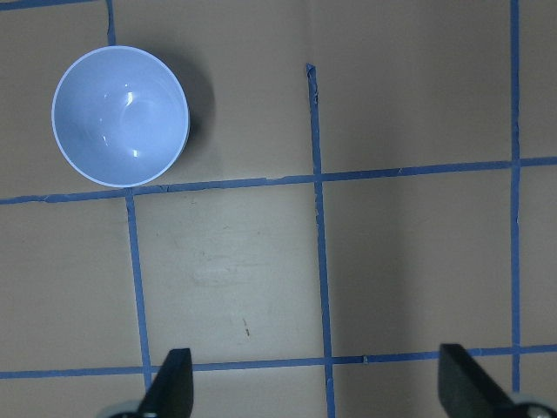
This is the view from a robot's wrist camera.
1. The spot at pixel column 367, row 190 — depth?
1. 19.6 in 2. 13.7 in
1
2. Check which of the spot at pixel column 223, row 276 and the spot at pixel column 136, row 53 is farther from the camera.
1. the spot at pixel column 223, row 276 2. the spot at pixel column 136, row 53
1
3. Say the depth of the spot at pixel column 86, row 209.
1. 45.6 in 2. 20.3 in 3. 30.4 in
2
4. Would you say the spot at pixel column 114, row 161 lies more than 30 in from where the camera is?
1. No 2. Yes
1
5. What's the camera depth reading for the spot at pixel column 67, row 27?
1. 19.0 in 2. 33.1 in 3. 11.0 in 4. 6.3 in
1
